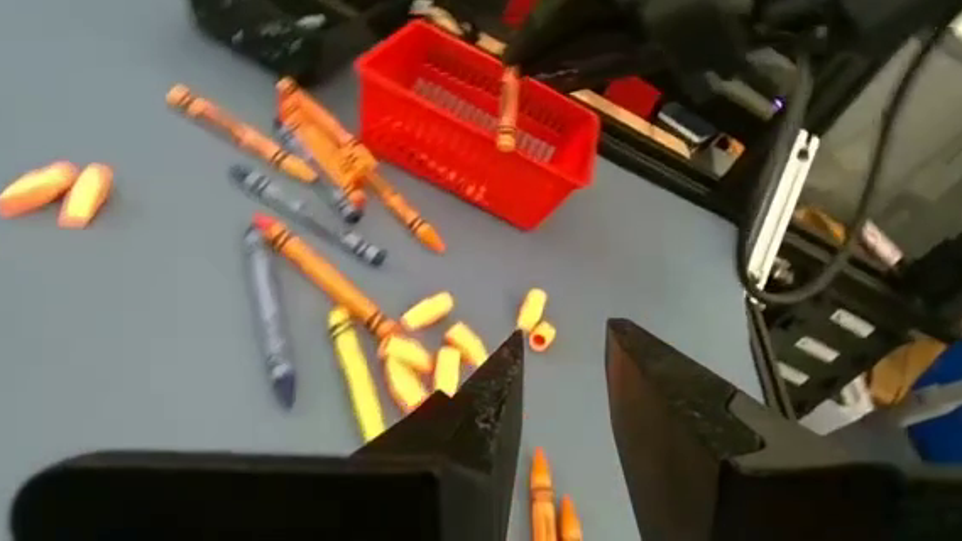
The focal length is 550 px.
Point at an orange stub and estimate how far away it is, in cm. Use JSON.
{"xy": [90, 191], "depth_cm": 22.5}
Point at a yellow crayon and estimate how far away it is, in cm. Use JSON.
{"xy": [342, 332], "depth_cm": 23.1}
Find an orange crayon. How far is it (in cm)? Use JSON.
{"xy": [320, 271], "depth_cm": 24.9}
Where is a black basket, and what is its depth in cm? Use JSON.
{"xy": [262, 22], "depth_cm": 33.7}
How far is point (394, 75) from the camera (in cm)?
36.4
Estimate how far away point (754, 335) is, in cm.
38.7
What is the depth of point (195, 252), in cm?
23.6
